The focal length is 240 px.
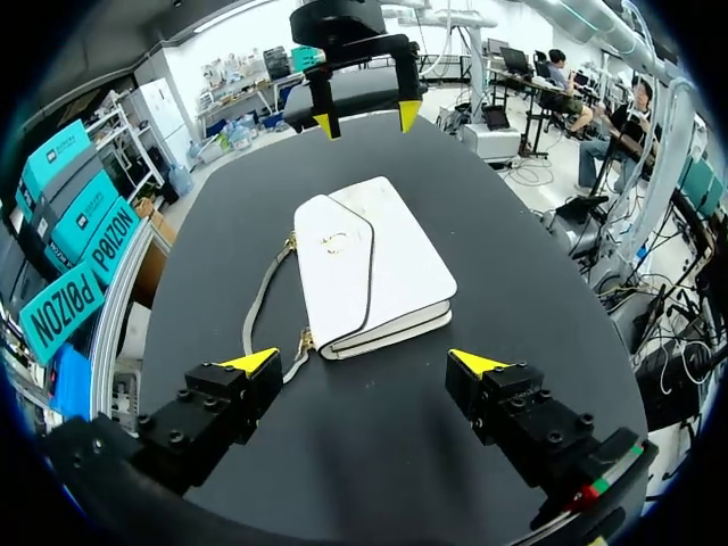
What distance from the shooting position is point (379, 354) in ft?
0.758

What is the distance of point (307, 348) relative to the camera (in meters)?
0.245

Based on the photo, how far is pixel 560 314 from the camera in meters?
0.208

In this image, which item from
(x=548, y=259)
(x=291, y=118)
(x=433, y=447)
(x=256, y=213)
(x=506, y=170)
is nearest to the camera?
(x=433, y=447)

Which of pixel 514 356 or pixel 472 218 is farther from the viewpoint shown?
pixel 472 218

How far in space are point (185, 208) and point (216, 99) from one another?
7.910 feet

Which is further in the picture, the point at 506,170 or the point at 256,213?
the point at 506,170

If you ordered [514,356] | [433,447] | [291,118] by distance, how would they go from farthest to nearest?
[291,118] → [514,356] → [433,447]

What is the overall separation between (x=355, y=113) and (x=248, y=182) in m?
0.706

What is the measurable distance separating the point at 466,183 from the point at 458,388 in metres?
0.364

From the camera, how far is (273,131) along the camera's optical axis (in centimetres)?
313.1

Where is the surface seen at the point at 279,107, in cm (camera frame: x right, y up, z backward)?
(-144.9, 281.4, -326.2)

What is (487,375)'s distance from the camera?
0.072 meters

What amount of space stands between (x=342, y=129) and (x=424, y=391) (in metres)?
0.674

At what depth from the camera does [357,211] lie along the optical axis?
0.276m

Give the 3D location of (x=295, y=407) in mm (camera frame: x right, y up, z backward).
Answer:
(-69, -138, -208)

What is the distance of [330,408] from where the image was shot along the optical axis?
0.669ft

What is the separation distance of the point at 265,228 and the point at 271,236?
0.094 ft

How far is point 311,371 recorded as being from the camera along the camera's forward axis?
0.230 meters

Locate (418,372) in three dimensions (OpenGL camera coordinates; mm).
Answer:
(52, -97, -212)

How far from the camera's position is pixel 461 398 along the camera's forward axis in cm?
9.0

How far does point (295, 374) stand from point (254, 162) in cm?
60.9

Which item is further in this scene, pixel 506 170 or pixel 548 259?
pixel 506 170
